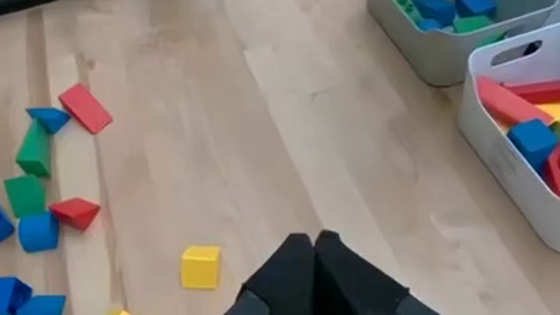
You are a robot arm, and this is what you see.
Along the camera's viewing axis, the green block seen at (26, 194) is 45.8 centimetres out.
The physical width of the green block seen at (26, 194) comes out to 3.5 centimetres.
